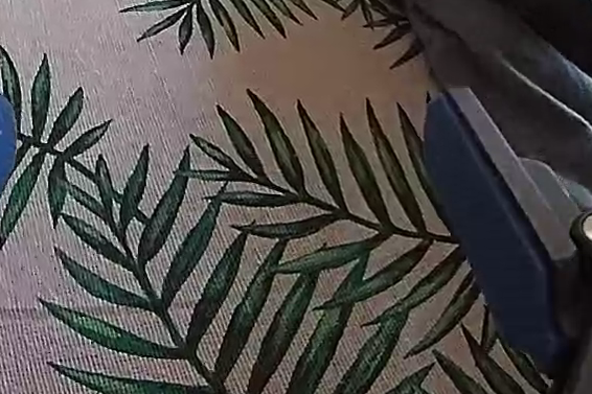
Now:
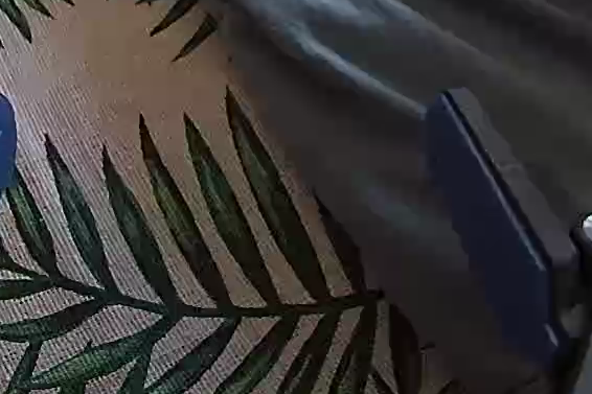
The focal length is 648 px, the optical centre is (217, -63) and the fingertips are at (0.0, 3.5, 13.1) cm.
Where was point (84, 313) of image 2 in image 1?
[322, 222]
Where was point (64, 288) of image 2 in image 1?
[309, 204]
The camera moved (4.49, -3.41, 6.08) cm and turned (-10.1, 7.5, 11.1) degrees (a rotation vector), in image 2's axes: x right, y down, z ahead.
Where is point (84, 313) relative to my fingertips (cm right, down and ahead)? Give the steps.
Match in image 1: (322, 222)
Lens distortion: too large to triangulate
Depth ≈ 11.4 cm
Right of the camera ≈ -2.7 cm
Down from the camera ≈ 7.6 cm
From the fingertips = (right, down, depth) - fingertips = (-2.7, 7.6, 11.4) - (0.0, 3.5, 13.1) = (-2.7, 4.1, -1.7) cm
Between the fingers? no
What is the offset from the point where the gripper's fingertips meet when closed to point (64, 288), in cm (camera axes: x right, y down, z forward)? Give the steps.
Match in image 1: (309, 204)
Lens distortion: too large to triangulate
Depth ≈ 11.7 cm
Right of the camera ≈ -3.2 cm
Down from the camera ≈ 7.3 cm
From the fingertips = (right, down, depth) - fingertips = (-3.2, 7.3, 11.7) - (0.0, 3.5, 13.1) = (-3.2, 3.8, -1.4) cm
Between the fingers? no
